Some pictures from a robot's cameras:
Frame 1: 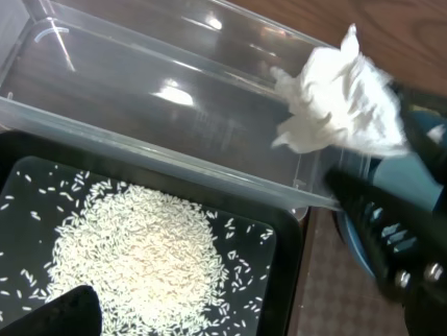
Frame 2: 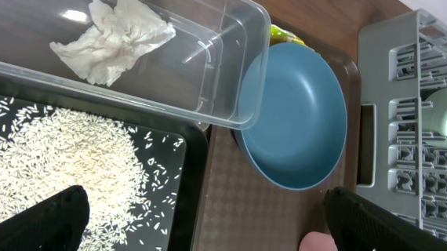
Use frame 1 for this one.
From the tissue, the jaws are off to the left as seen in the photo.
